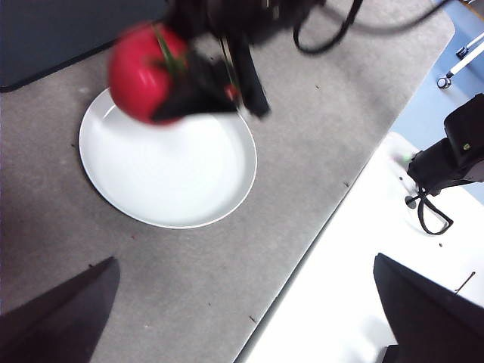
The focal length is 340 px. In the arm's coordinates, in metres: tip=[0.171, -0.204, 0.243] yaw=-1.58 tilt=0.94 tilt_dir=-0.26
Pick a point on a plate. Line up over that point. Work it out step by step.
Plate: at (168, 169)
Where the gripper would land: (167, 339)
Offset right in the image: about -0.021 m
Offset up in the image: about 0.164 m
Image right, in the arm's axes = (cos(yaw), sin(yaw)) = (cos(-1.58), sin(-1.58)) = (-0.009, -1.000)
Image up, in the arm's axes = (-sin(yaw), cos(yaw)) = (1.000, -0.009)
Move = offset right * image right + offset up * image up = -0.021 * (-0.009, -1.000) + 0.164 * (1.000, -0.009) = (0.164, 0.020) m
Target = tip + move = (0.171, -0.204) + (0.164, 0.020) = (0.335, -0.184) m
Distance to move = sqrt(0.164^2 + 0.020^2) = 0.165 m
Lined up already (within 0.02 m)? 0.165 >= 0.02, so no
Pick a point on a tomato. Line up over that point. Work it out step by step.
Tomato: at (140, 72)
Where the gripper would land: (167, 339)
Offset right in the image: about -0.058 m
Offset up in the image: about 0.166 m
Image right, in the arm's axes = (cos(yaw), sin(yaw)) = (cos(-1.58), sin(-1.58)) = (-0.009, -1.000)
Image up, in the arm's axes = (-sin(yaw), cos(yaw)) = (1.000, -0.009)
Move = offset right * image right + offset up * image up = -0.058 * (-0.009, -1.000) + 0.166 * (1.000, -0.009) = (0.167, 0.057) m
Target = tip + move = (0.171, -0.204) + (0.167, 0.057) = (0.338, -0.147) m
Distance to move = sqrt(0.167^2 + 0.057^2) = 0.176 m
Lined up already (within 0.02 m)? 0.176 >= 0.02, so no
